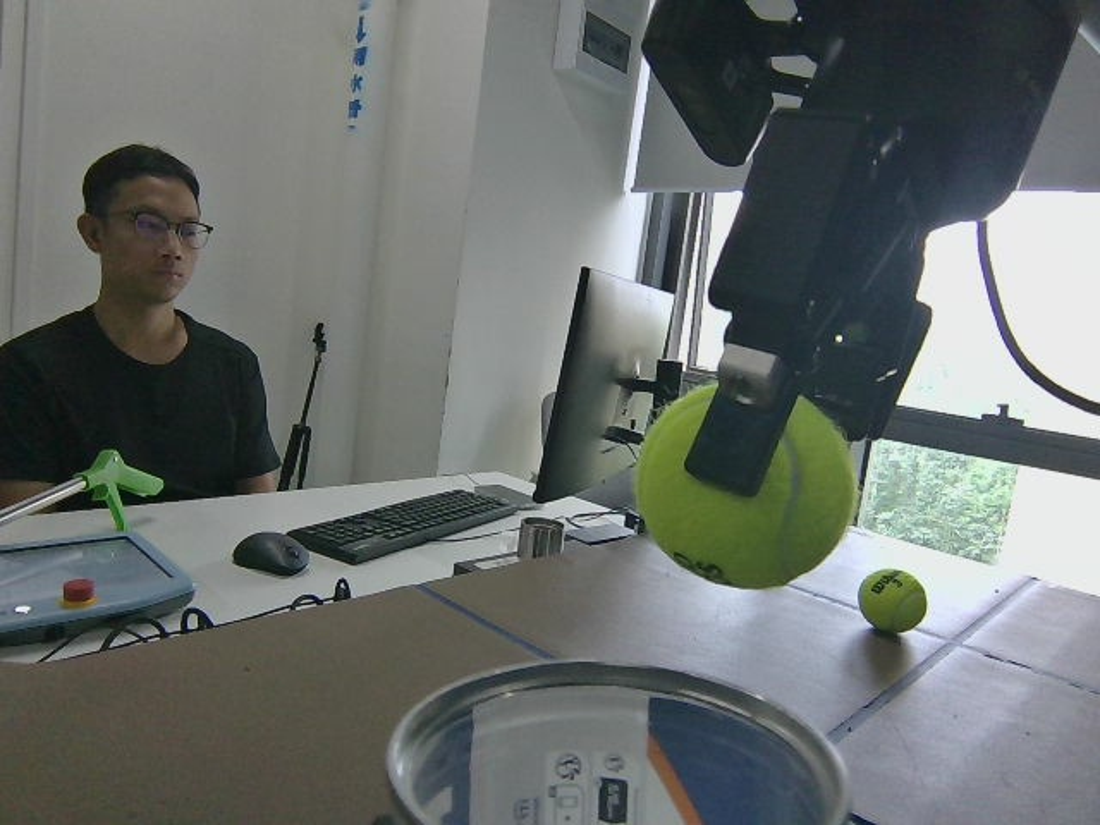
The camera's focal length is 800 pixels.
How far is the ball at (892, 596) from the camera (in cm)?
81.3
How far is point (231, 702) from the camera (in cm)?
54.0
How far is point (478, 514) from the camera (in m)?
1.407
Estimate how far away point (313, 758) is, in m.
0.488
